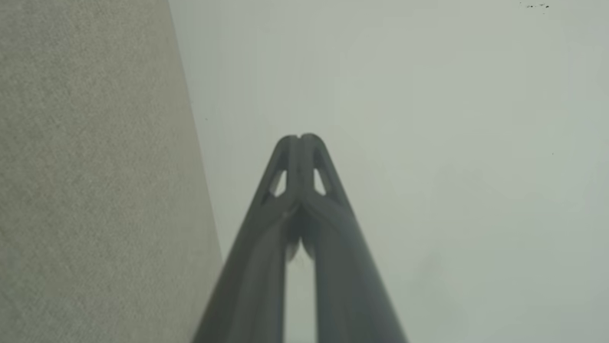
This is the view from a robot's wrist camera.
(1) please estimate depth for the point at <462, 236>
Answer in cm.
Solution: 88.7 cm.
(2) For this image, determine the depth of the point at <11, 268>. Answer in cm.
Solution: 18.0 cm.
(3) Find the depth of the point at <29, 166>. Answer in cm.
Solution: 18.4 cm.
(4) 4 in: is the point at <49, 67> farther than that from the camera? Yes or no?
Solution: Yes.
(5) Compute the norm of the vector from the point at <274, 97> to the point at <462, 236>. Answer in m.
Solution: 0.554 m.
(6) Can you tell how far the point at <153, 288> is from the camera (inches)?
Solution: 13.1 in.
